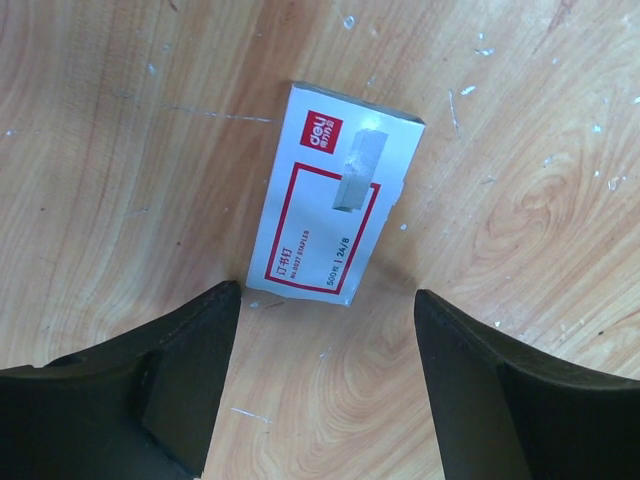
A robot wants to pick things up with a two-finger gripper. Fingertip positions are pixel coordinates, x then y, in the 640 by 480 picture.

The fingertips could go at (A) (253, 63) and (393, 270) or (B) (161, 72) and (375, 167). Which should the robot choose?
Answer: A

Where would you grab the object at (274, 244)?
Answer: [[231, 180], [408, 223]]

